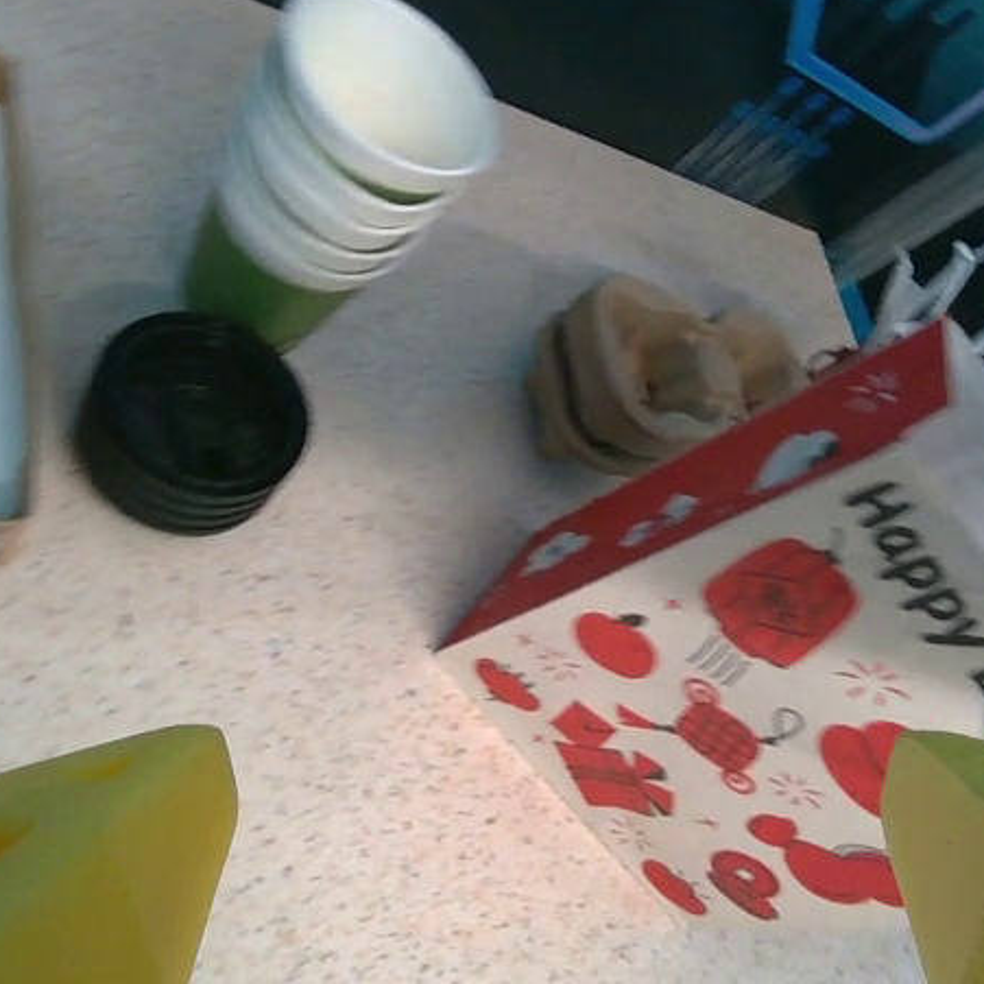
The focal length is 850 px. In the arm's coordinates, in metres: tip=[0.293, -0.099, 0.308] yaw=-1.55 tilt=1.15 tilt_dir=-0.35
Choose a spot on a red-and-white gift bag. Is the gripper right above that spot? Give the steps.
Red-and-white gift bag: pixel (708, 651)
Where the gripper would land: (33, 898)
Offset right in the image ≈ 0.191 m
Offset up in the image ≈ 0.092 m
Image right, in the arm's axes = (cos(yaw), sin(yaw)) = (cos(-1.55), sin(-1.55)) = (0.021, -1.000)
Image up, in the arm's axes = (-sin(yaw), cos(yaw)) = (1.000, 0.021)
Move = offset right × image right + offset up × image up = 0.191 × (0.021, -1.000) + 0.092 × (1.000, 0.021) = (0.096, -0.189) m
New position = tip + move = (0.293, -0.099) + (0.096, -0.189) = (0.389, -0.288) m
Length of the move = √(0.096² + (-0.189)²) = 0.212 m
Lined up (within 0.02 m)? 0.212 ≥ 0.02, so no
